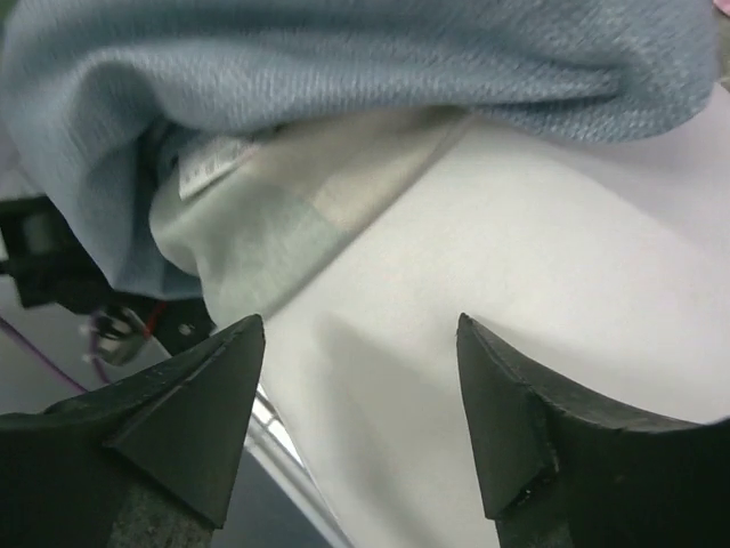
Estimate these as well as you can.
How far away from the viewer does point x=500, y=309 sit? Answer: 6.7 inches or so.
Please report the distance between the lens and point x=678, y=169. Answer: Roughly 6.5 inches from the viewpoint.
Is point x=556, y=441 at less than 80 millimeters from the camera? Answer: Yep.
